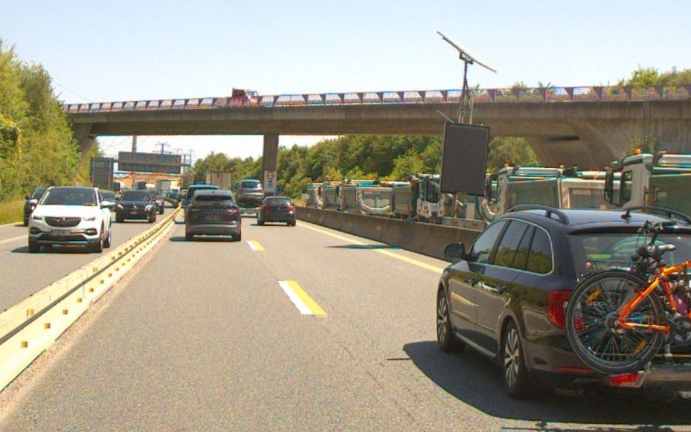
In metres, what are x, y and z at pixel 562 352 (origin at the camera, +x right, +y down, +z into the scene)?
(1.43, 0.86, 8.10)

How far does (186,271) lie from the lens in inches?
926

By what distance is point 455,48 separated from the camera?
36.8 meters

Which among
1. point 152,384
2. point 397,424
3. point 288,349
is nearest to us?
point 397,424

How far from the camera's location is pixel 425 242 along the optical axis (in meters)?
34.6

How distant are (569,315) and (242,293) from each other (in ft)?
35.5

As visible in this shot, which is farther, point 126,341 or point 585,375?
point 126,341

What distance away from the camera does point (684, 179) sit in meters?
24.3

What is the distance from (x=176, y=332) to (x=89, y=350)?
174cm

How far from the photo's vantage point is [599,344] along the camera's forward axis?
799 cm

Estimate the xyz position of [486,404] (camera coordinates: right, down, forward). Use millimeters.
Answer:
(1037, 1331, 9023)

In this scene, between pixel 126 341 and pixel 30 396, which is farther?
pixel 126 341

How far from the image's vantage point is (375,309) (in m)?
16.5

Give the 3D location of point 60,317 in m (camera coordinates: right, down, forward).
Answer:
(-3.12, 1.06, 13.00)

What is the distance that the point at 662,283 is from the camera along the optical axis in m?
7.77

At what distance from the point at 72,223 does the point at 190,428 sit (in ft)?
76.4

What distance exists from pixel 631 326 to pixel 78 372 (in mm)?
4774

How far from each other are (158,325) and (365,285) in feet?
23.9

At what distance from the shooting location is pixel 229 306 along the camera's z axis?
1649cm

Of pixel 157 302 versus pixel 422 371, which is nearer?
pixel 422 371

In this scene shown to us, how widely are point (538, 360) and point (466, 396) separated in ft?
2.43

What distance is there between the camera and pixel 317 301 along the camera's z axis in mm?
17494

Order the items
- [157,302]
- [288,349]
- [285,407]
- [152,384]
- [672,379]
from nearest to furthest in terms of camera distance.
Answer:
[672,379], [285,407], [152,384], [288,349], [157,302]
